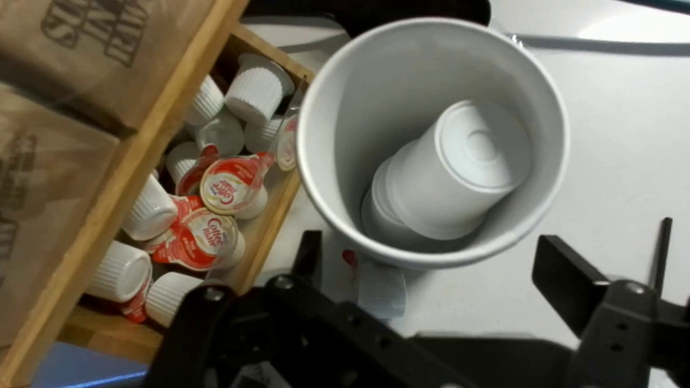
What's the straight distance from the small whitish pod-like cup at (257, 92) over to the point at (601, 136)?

Approximately 8.3 inches.

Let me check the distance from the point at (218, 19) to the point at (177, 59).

My estimate is 0.8 inches.

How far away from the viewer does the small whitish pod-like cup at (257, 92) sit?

It's roughly 8.7 inches from the lens.

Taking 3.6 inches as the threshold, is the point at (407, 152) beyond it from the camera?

yes

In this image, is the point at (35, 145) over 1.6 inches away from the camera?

yes

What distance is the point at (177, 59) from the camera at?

About 5.0 inches.

